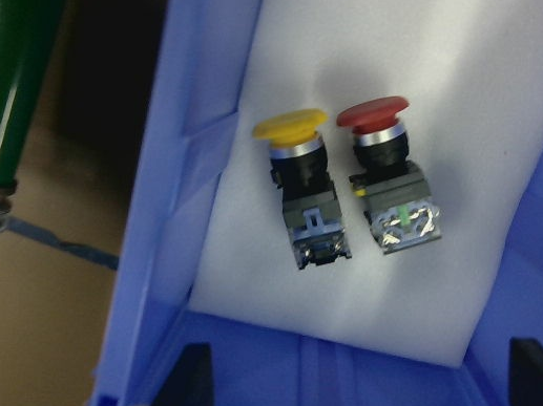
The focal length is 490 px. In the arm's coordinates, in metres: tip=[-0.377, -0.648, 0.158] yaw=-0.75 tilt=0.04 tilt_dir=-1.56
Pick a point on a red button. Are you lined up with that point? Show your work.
Red button: at (388, 180)
Spot straight below the gripper: (339, 259)
Offset right in the image ≈ 0.026 m
Offset up in the image ≈ 0.041 m
Image right, in the arm's axes = (cos(yaw), sin(yaw)) = (cos(-0.75), sin(-0.75)) = (0.732, -0.682)
Image up, in the arm's axes = (-sin(yaw), cos(yaw)) = (0.682, 0.732)
Move = offset right * image right + offset up * image up = 0.026 * (0.732, -0.682) + 0.041 * (0.682, 0.732) = (0.047, 0.012) m
Goal = tip + move = (-0.377, -0.648) + (0.047, 0.012) = (-0.330, -0.636) m
Distance to move = sqrt(0.047^2 + 0.012^2) = 0.049 m
Lined up (within 0.02 m)? 0.049 >= 0.02, so no
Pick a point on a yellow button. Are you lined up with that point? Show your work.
Yellow button: at (299, 187)
Spot straight below the gripper: (339, 259)
Offset right in the image ≈ -0.019 m
Offset up in the image ≈ 0.040 m
Image right, in the arm's axes = (cos(yaw), sin(yaw)) = (cos(-0.75), sin(-0.75)) = (0.732, -0.682)
Image up, in the arm's axes = (-sin(yaw), cos(yaw)) = (0.682, 0.732)
Move = offset right * image right + offset up * image up = -0.019 * (0.732, -0.682) + 0.040 * (0.682, 0.732) = (0.013, 0.042) m
Goal = tip + move = (-0.377, -0.648) + (0.013, 0.042) = (-0.364, -0.606) m
Distance to move = sqrt(0.013^2 + 0.042^2) = 0.044 m
Lined up (within 0.02 m)? 0.044 >= 0.02, so no
